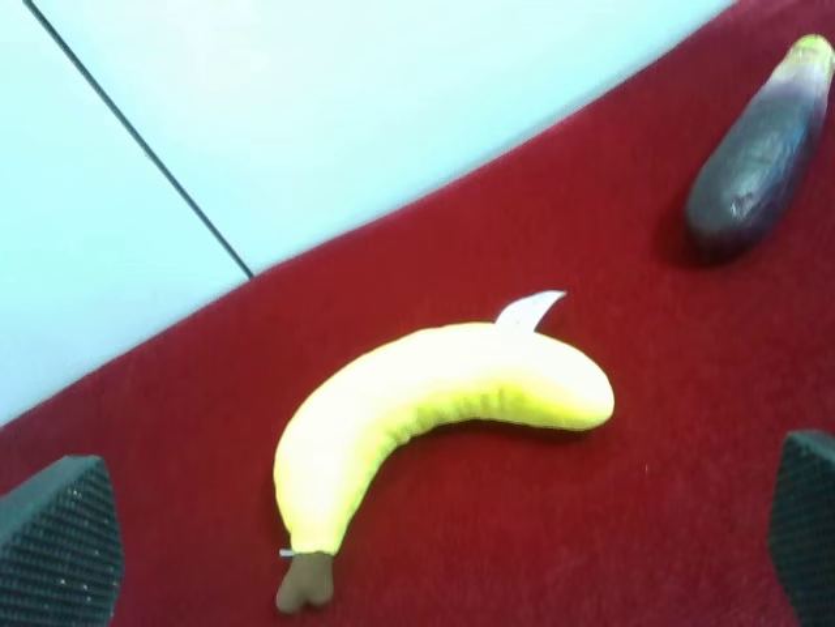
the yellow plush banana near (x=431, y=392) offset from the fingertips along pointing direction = 0.227 m
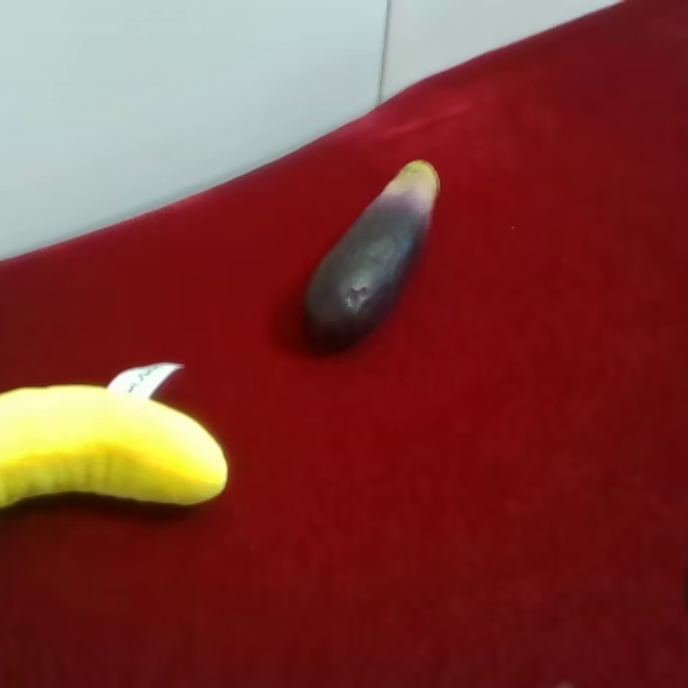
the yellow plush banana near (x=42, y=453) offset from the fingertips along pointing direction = 0.220 m
